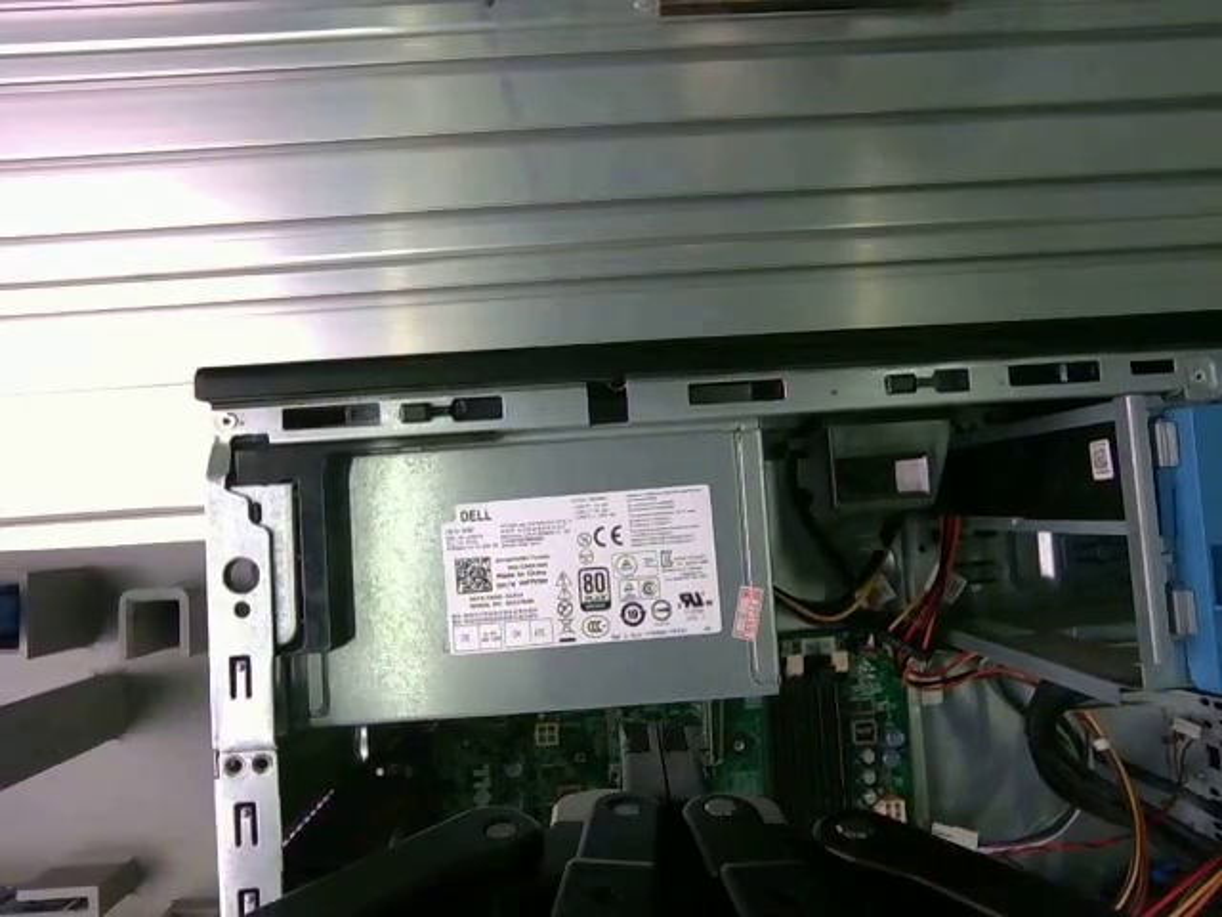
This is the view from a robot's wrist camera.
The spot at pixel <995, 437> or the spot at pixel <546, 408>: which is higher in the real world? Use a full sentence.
The one that's higher is the spot at pixel <546, 408>.
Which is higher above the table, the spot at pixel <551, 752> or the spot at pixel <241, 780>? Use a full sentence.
Of the spot at pixel <551, 752> and the spot at pixel <241, 780>, the spot at pixel <241, 780> is higher.
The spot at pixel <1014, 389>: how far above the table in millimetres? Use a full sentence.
The spot at pixel <1014, 389> is 165 mm above the table.
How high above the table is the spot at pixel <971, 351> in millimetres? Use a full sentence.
Measured up from the table, the spot at pixel <971, 351> is at 166 mm.
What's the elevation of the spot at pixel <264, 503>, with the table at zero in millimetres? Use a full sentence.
Relative to the table, the height of the spot at pixel <264, 503> is 169 mm.
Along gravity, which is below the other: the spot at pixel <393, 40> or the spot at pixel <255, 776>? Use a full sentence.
The one that's lower is the spot at pixel <393, 40>.
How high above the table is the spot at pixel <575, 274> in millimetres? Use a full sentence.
Relative to the table, the height of the spot at pixel <575, 274> is 0 mm.
